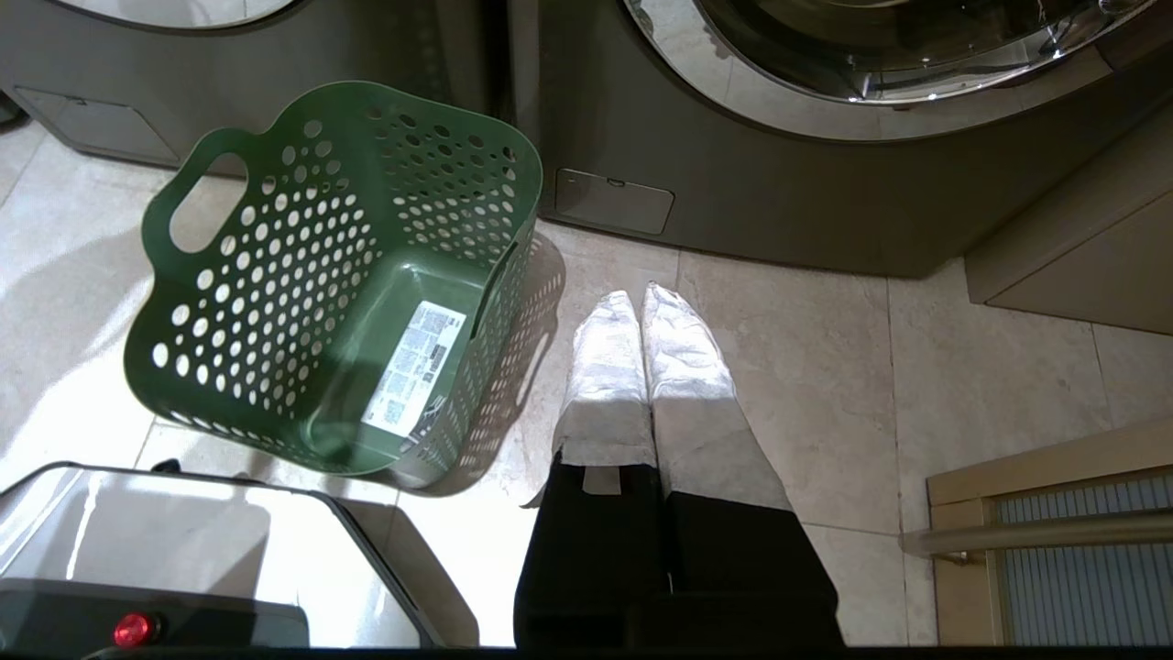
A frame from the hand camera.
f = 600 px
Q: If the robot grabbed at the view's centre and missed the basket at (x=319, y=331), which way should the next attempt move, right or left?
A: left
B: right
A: A
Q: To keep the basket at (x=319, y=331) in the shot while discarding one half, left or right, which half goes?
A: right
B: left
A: A
